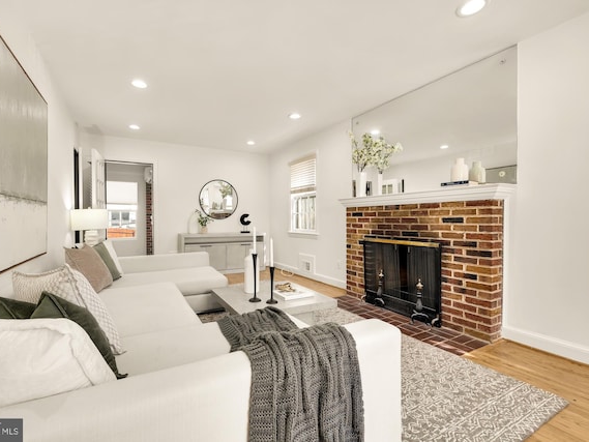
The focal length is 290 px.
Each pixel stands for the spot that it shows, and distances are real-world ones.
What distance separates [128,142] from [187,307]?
4.06 m

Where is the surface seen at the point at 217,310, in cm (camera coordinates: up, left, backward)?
(-94, 81, -307)

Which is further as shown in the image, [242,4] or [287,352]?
[242,4]

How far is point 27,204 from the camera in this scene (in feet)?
5.78

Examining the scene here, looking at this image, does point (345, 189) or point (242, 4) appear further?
point (345, 189)

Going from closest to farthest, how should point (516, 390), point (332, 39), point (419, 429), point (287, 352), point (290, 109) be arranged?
1. point (287, 352)
2. point (419, 429)
3. point (516, 390)
4. point (332, 39)
5. point (290, 109)

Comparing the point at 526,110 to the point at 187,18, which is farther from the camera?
the point at 526,110

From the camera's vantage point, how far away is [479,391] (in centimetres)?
179

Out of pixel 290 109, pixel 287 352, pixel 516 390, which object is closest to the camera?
pixel 287 352

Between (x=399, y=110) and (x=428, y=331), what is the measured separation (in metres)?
2.38

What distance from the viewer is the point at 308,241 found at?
5.07 meters

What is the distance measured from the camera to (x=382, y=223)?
3.54 metres

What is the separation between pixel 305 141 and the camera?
513cm

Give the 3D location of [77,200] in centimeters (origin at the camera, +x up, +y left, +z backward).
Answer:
(28, 293, -383)

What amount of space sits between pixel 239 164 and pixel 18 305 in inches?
205

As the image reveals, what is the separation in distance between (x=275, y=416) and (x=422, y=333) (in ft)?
7.35

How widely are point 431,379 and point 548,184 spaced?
1748 millimetres

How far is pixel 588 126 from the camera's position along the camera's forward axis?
216 cm

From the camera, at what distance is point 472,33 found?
2294mm

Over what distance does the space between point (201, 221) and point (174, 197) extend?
2.14 ft

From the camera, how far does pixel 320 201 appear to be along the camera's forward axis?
15.7 feet

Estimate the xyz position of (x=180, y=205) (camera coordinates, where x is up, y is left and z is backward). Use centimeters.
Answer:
(29, 214, -542)

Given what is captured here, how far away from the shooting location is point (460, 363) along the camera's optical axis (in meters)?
2.11
